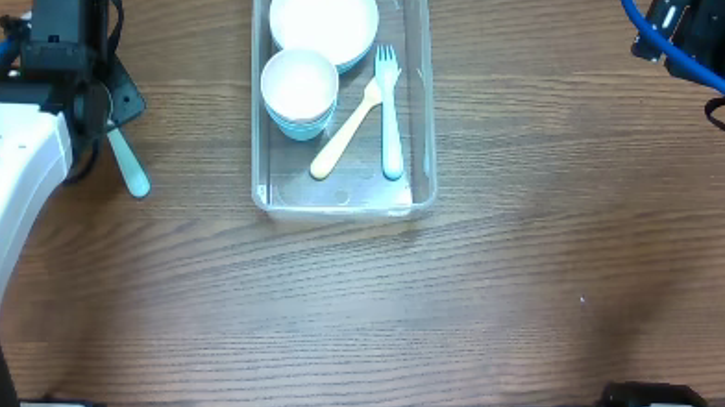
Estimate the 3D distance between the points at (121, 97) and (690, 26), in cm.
48.2
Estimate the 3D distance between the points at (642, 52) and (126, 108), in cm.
44.5
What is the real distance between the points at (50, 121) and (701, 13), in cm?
44.7
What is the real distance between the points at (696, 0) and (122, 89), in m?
0.48
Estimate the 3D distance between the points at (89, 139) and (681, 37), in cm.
50.4
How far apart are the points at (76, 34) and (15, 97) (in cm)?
9.0
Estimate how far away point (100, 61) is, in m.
0.78
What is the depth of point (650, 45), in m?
0.62
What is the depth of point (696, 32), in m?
0.58
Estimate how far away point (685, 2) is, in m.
0.60
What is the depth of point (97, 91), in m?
0.63
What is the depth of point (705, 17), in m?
0.58
